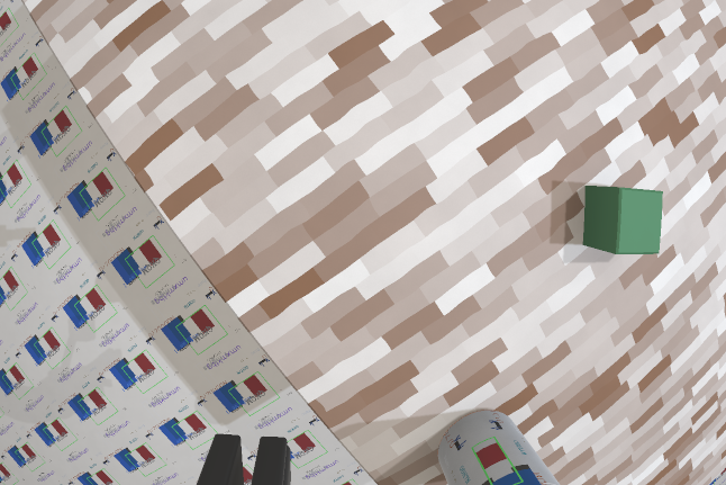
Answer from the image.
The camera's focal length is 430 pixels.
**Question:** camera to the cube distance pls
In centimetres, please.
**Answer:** 22.3cm.

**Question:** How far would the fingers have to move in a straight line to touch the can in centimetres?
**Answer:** 16.8cm.

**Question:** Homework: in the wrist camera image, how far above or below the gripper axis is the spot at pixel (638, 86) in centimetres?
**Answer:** Up 18.0cm.

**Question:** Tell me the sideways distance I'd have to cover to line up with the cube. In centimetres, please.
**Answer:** Right 21.8cm.

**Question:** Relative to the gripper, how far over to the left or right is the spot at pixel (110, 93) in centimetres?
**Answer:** Left 11.8cm.

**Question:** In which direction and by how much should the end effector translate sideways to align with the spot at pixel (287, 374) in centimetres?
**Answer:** Right 0.2cm.

